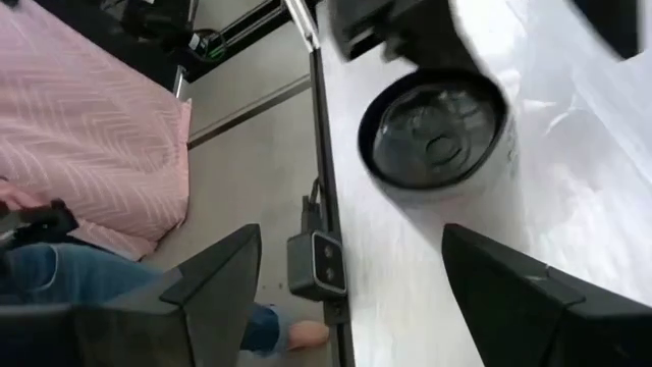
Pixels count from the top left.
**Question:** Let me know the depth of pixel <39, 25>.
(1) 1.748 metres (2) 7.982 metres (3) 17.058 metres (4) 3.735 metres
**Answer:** (1)

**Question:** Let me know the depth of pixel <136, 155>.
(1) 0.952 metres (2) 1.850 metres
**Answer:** (2)

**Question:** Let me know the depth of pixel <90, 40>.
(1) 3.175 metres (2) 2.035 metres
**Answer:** (2)

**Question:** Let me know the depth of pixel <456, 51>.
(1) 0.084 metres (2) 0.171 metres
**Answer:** (2)

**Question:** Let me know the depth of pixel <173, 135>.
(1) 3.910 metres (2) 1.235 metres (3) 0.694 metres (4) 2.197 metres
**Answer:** (4)

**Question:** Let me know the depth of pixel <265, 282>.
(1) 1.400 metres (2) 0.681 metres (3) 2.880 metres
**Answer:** (1)

